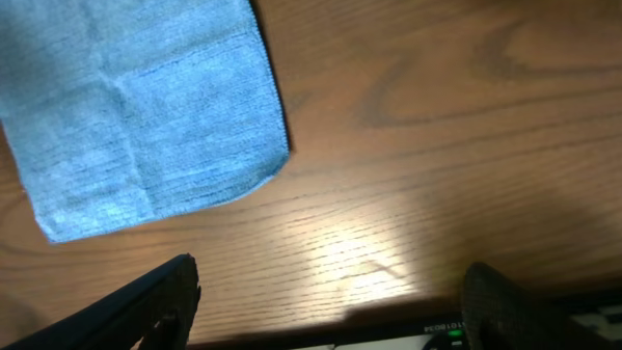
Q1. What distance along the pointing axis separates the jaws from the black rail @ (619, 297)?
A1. That'd be 9.6cm.

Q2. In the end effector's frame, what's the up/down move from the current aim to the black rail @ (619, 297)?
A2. Offset is 10.5cm down.

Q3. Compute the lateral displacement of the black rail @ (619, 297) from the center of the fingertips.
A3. 19.4cm right or so.

